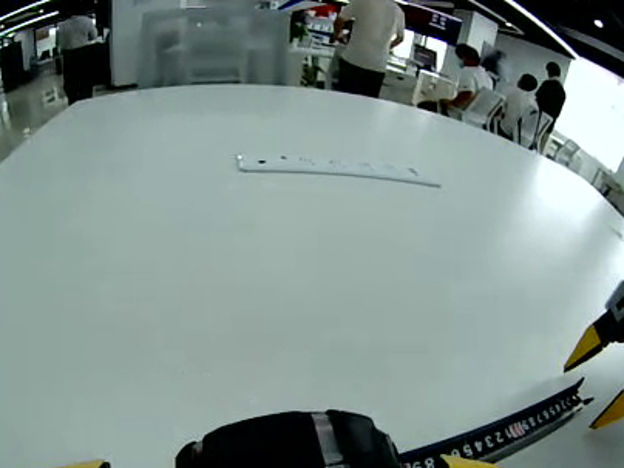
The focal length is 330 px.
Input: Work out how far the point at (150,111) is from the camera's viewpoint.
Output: about 57.2cm
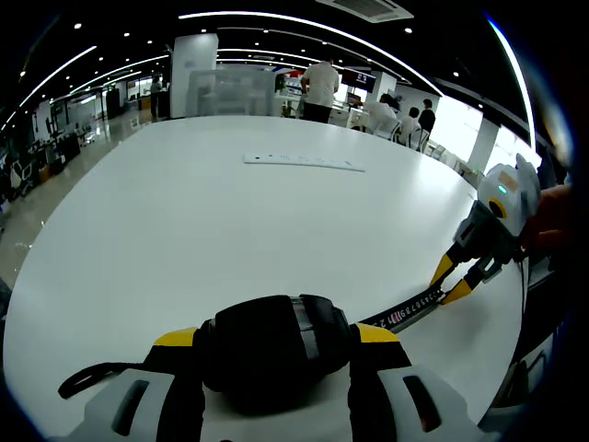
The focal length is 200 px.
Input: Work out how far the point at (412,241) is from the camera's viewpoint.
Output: about 26.8cm
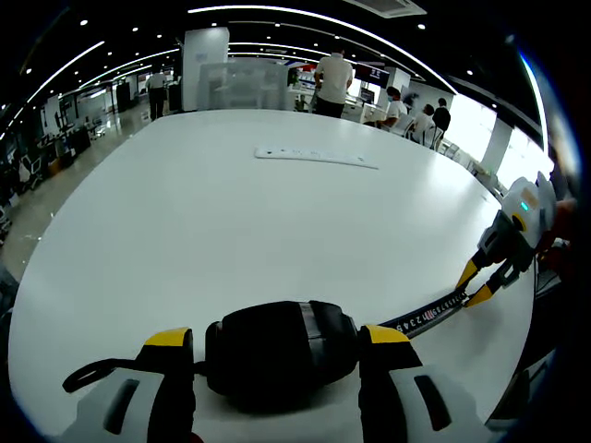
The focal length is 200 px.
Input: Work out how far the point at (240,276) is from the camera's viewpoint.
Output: about 18.0cm
